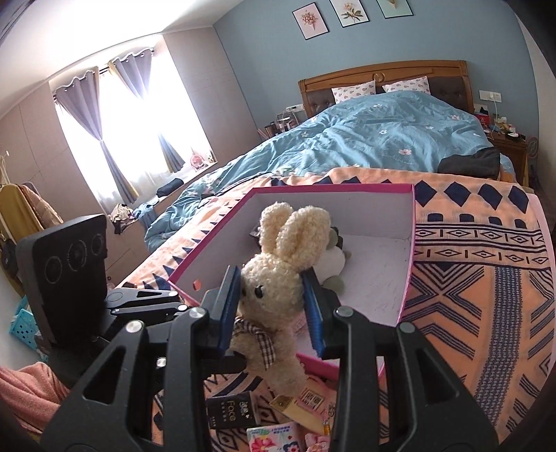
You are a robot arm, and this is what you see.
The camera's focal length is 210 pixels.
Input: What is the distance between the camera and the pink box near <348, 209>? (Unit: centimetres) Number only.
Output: 32.2
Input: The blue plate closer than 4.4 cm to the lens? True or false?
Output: Blue plate not visible
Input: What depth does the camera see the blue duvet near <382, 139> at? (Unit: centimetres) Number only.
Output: 92.8
